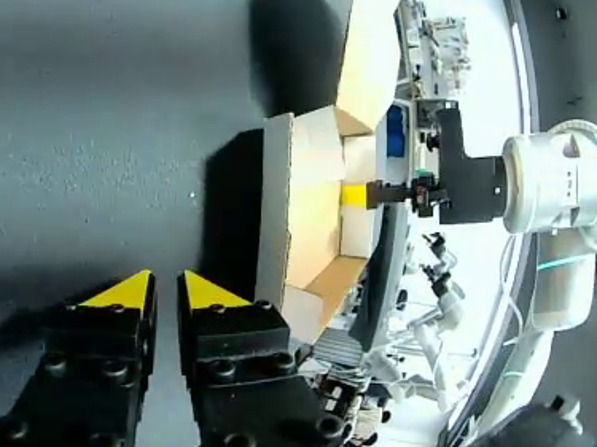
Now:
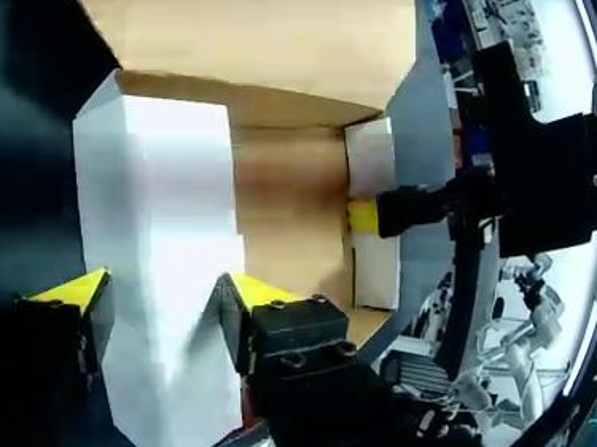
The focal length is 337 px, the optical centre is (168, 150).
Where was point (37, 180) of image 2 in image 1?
[260, 164]
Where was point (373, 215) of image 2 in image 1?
[362, 194]
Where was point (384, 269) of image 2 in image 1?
[363, 231]
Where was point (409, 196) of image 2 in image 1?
[388, 185]
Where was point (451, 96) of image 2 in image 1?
hidden
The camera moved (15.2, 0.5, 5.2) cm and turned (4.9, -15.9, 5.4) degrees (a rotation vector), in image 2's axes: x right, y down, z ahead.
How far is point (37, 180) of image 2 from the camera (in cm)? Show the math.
Match in image 1: (260, 164)
Lens distortion: too large to triangulate
Estimated depth ~ 11.6 cm
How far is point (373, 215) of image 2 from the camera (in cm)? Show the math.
Match in image 1: (362, 194)
Lens distortion: too large to triangulate
Estimated depth ~ 18.2 cm
